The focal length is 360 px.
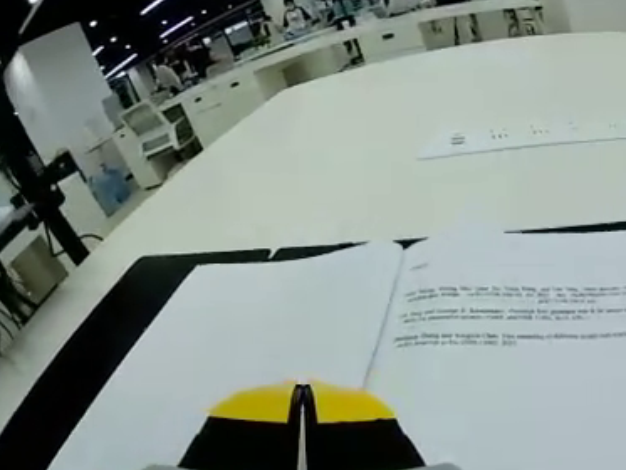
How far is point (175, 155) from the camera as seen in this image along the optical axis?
124.01 inches

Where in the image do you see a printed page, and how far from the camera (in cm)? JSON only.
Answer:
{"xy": [566, 358], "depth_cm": 10.9}

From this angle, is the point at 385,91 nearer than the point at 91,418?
No

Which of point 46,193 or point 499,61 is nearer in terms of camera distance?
point 46,193

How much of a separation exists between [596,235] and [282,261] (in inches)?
8.17

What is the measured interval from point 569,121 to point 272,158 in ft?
1.182

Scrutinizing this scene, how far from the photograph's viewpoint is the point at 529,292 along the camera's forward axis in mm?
142

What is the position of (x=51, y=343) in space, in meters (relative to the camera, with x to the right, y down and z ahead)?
(-0.268, 0.113, 0.280)

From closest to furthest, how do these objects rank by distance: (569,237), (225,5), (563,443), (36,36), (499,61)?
1. (563,443)
2. (569,237)
3. (499,61)
4. (36,36)
5. (225,5)

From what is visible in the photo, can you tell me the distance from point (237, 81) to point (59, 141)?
9.017ft

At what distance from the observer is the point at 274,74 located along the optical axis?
99.80 inches

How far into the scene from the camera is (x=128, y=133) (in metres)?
2.966

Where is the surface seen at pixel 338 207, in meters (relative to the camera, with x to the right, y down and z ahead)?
(0.021, -0.023, 0.290)

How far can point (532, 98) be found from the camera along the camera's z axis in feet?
1.101

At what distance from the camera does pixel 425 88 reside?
495 mm

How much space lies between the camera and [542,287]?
140 mm

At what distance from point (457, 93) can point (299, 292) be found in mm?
377

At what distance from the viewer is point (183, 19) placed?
4.765 meters
